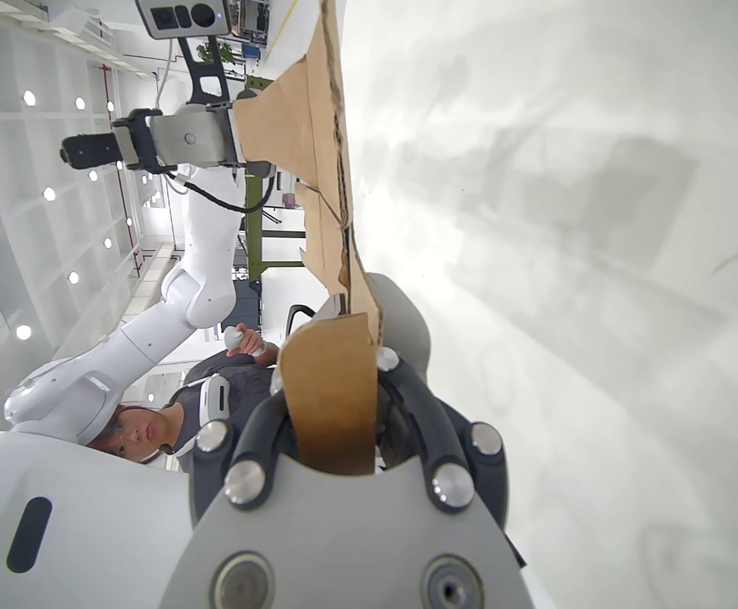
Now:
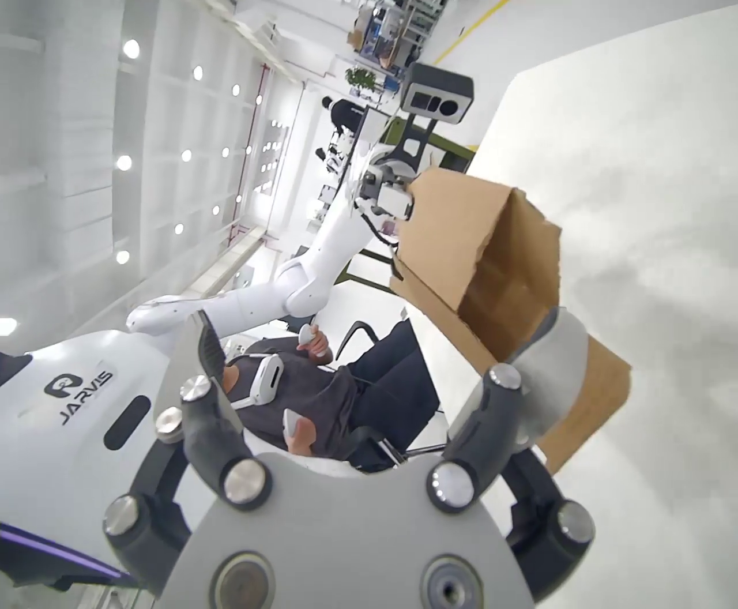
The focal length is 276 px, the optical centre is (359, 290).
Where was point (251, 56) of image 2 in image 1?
[85, 61]
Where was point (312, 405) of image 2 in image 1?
hidden
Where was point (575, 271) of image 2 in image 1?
[457, 180]
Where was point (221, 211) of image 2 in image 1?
[114, 242]
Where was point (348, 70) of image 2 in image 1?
[199, 47]
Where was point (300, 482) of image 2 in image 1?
on the gripper
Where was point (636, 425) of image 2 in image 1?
[557, 320]
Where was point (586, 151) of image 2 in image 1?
[432, 45]
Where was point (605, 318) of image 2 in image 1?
[496, 218]
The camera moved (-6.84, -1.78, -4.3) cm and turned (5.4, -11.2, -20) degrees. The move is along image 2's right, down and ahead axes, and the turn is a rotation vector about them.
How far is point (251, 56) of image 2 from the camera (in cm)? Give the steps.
Match in image 1: (85, 61)
Lens distortion: too large to triangulate
Depth ≈ 599.8 cm
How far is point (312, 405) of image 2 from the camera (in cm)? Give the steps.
Match in image 1: hidden, so can't triangulate
Depth ≈ 89.8 cm
